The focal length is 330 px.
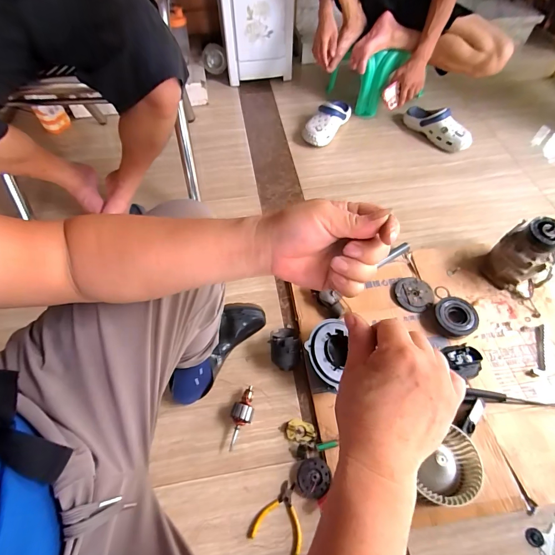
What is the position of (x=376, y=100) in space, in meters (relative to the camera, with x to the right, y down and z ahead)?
(0.420, -0.754, 1.398)

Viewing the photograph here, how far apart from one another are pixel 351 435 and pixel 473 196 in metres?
1.173

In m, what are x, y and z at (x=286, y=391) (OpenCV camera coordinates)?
(0.020, 0.272, 0.774)

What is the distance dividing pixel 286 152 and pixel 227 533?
1189mm

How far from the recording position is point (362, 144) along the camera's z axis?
4.359 ft

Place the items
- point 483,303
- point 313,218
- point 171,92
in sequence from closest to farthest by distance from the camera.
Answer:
point 313,218 → point 171,92 → point 483,303

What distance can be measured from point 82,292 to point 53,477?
0.181 meters

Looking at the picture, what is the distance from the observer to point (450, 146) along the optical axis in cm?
125.8

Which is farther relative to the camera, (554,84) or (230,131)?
(554,84)

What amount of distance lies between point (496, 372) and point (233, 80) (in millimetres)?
1550

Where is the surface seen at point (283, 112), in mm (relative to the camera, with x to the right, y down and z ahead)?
(27, -718, 1430)

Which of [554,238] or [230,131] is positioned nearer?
[554,238]

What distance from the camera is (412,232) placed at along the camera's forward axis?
1.042 meters

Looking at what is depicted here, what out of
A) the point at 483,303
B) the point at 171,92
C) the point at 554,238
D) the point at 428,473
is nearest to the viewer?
the point at 428,473

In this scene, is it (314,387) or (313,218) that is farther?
(314,387)

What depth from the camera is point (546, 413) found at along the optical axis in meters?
0.726

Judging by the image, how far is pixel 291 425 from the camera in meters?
0.729

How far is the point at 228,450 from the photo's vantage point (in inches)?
27.87

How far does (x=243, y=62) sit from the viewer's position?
1481 millimetres

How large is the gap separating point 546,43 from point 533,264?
1887 mm

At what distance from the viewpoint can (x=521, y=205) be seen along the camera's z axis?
1.105m

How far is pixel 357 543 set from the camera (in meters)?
0.196

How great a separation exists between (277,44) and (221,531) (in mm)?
1713
